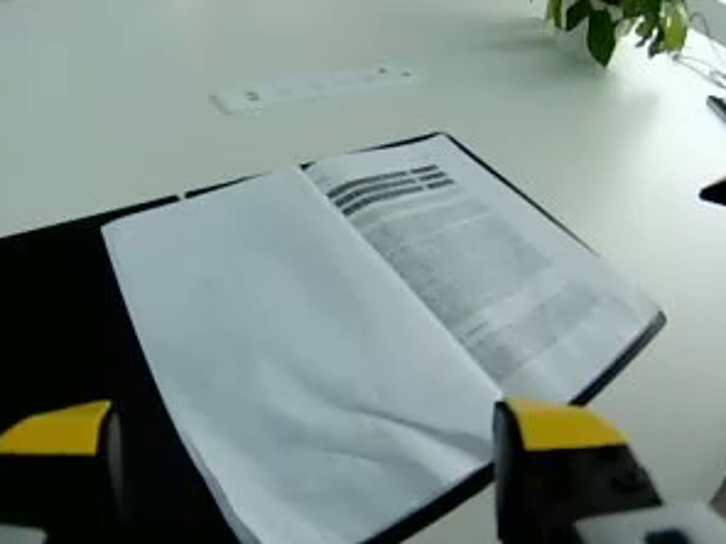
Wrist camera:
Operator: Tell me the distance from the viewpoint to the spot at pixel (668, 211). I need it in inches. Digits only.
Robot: 21.0
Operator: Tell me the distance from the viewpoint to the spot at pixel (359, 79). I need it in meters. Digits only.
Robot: 0.638
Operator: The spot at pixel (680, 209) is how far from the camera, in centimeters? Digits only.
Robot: 54.3
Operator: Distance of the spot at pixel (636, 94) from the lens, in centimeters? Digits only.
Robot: 80.6
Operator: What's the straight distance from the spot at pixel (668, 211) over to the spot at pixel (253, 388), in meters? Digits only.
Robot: 0.501
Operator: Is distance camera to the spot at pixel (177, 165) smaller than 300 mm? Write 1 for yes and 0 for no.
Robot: 0
